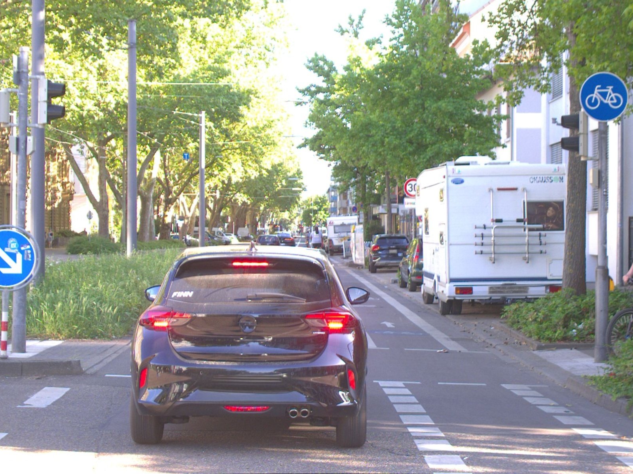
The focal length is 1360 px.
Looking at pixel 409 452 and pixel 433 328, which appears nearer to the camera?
pixel 409 452

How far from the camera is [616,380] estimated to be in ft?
50.1

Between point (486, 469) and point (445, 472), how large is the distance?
292 millimetres

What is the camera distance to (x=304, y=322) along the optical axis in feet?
29.5

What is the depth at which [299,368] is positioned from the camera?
8869mm

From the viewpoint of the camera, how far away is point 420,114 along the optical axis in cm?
4395

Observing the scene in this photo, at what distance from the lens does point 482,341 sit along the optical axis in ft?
68.9

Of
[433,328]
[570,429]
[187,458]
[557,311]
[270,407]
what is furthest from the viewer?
[433,328]

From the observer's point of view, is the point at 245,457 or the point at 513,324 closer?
the point at 245,457

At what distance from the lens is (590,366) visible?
17.0 m

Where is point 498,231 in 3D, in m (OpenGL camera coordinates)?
(3.22, 0.10, -24.06)

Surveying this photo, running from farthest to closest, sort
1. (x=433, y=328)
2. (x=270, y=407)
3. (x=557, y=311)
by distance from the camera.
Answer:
(x=433, y=328)
(x=557, y=311)
(x=270, y=407)

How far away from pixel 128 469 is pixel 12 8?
39.2 meters

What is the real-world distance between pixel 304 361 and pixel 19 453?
2.17m

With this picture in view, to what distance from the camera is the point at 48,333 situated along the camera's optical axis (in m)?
18.5

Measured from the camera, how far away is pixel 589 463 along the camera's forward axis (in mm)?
9629

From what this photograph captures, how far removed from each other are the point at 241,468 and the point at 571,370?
26.7 feet

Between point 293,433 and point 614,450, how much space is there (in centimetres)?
264

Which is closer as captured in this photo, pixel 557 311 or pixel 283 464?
pixel 283 464

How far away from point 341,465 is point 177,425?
4.12 ft

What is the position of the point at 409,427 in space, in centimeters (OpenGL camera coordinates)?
(77, -158, -1132)

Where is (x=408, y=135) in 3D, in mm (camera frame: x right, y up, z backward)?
(2847, 3118, -41852)

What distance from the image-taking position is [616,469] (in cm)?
947
